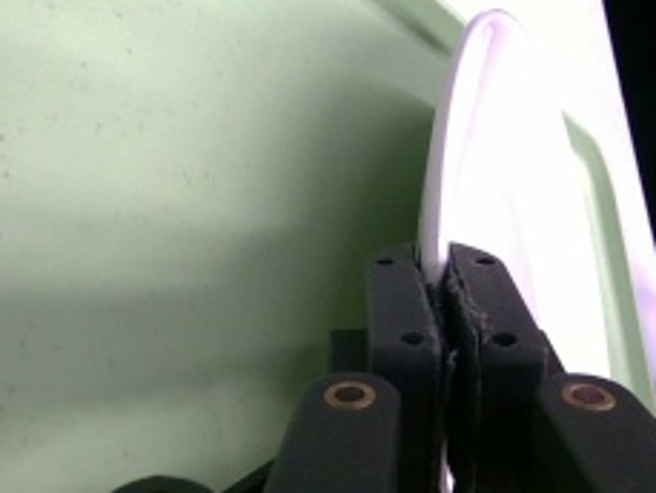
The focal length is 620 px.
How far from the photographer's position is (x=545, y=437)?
0.214 feet

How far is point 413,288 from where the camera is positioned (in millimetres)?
101

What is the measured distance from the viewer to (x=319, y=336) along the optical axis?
139mm

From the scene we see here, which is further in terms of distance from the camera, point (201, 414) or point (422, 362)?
point (201, 414)

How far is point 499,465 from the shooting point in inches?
3.11

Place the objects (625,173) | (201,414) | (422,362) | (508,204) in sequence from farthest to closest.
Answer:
(625,173)
(508,204)
(201,414)
(422,362)

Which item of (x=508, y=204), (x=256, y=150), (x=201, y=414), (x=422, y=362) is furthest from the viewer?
(x=508, y=204)

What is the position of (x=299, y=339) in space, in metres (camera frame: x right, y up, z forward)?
(-0.006, -0.020, 0.134)

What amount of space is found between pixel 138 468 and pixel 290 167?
7.2 centimetres

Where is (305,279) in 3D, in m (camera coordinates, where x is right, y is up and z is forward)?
(-0.005, -0.007, 0.139)

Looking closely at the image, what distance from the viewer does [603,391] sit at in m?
0.070

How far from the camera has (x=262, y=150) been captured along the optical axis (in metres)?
0.135

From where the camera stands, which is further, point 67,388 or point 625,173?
point 625,173

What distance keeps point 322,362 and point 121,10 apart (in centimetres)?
8.0

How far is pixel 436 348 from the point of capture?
83mm

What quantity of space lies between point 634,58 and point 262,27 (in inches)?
57.59

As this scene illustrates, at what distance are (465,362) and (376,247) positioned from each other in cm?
8.3

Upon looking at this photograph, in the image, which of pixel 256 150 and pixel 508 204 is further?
pixel 508 204

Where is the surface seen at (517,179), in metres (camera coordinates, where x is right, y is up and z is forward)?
(0.071, 0.025, 0.230)

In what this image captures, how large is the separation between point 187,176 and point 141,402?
0.042 metres

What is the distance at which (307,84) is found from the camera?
15.3 cm

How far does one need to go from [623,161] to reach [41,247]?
51.0 cm

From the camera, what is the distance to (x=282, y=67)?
147 millimetres
